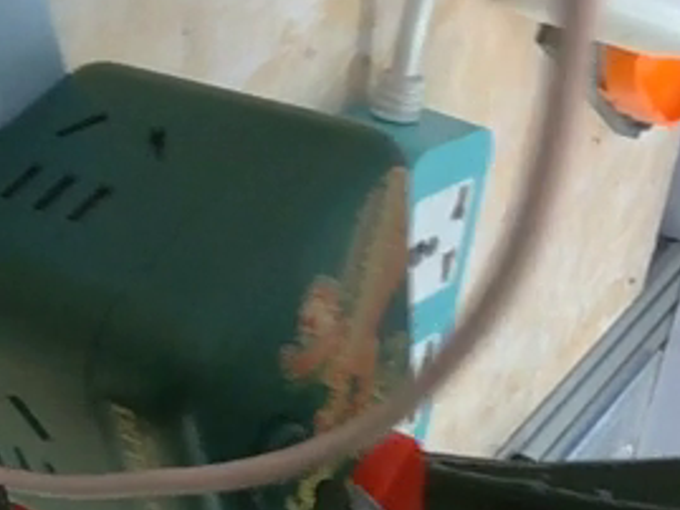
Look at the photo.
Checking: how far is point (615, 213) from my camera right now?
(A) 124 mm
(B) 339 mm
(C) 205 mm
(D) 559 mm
D
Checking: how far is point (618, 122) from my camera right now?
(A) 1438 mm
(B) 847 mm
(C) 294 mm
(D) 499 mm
D
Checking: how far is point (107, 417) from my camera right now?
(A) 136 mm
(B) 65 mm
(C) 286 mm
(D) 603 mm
A
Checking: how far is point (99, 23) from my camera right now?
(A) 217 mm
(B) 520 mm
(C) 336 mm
A
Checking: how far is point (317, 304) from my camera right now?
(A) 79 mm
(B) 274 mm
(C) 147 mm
C
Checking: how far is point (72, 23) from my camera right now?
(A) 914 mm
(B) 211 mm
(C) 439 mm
B
